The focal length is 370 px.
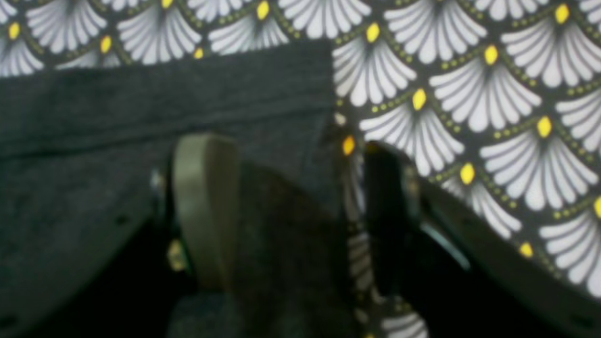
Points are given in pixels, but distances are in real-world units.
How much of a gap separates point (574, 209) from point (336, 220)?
69 millimetres

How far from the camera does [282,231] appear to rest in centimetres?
11.4

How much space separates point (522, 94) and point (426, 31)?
0.036 metres

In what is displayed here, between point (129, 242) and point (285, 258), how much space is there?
0.167 ft

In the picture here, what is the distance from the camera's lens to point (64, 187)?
0.410 feet

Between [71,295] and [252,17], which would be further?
[252,17]

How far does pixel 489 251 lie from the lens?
6.8 cm

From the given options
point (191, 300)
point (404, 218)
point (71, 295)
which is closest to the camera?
point (71, 295)

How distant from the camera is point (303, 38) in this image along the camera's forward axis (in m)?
0.128

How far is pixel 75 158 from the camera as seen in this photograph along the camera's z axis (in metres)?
0.126

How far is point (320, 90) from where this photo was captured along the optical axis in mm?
123

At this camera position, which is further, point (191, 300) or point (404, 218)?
point (191, 300)

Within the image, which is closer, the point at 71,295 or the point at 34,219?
the point at 71,295

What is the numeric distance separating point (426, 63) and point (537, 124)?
0.126 feet

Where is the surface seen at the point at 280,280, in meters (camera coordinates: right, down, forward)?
(-0.006, 0.034, 0.111)

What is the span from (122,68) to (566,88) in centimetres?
14.6

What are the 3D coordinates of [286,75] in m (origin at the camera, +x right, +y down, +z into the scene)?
(-0.005, -0.031, 0.125)

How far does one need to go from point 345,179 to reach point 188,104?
0.192 ft

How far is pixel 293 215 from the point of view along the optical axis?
0.114 metres

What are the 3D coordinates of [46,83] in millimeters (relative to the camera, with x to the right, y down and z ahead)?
(-91, -30, 134)

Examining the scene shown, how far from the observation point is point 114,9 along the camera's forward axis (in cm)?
13.9

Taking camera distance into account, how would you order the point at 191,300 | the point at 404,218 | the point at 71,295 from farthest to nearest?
1. the point at 191,300
2. the point at 404,218
3. the point at 71,295

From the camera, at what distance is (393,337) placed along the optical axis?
10.5 cm
